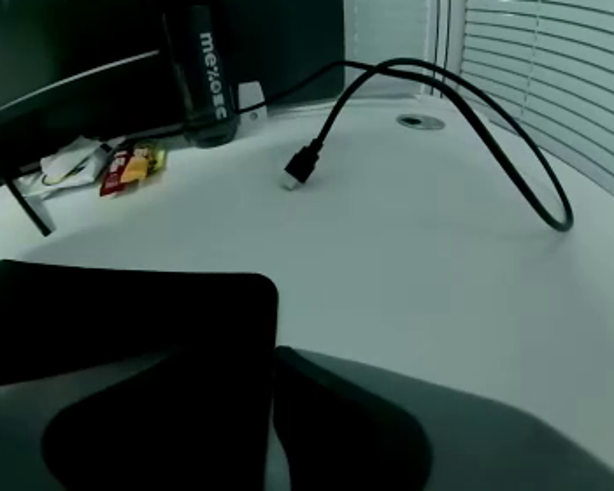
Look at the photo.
Which one is farther, camera-wise: pixel [371, 165] or pixel [281, 274]?
For pixel [371, 165] versus pixel [281, 274], the deeper object is pixel [371, 165].
distance from camera to pixel [78, 255]?
In camera coordinates, pixel [78, 255] has a depth of 0.151 m.
Tell me if pixel [342, 284] is farther away than pixel [309, 330].
Yes
